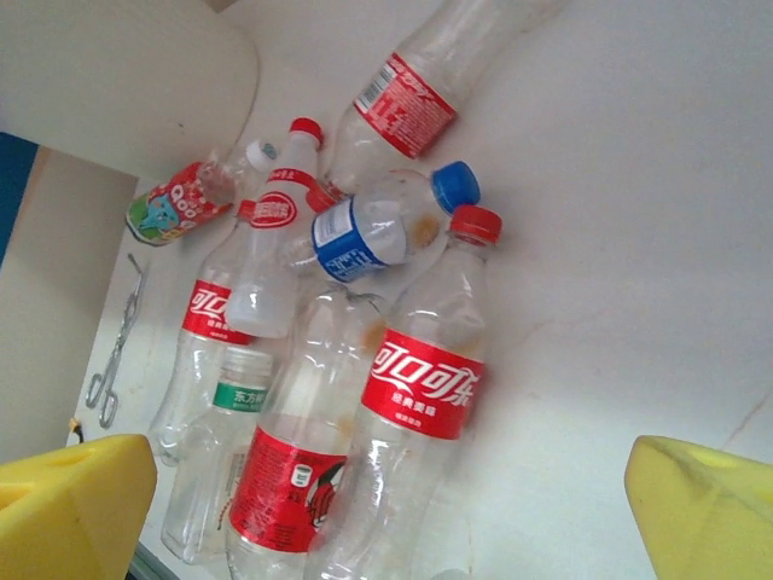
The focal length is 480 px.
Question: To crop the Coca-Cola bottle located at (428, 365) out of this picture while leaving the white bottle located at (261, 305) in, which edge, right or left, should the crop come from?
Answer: Right.

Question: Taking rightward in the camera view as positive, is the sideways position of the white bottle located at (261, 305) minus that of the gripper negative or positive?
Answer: Negative.

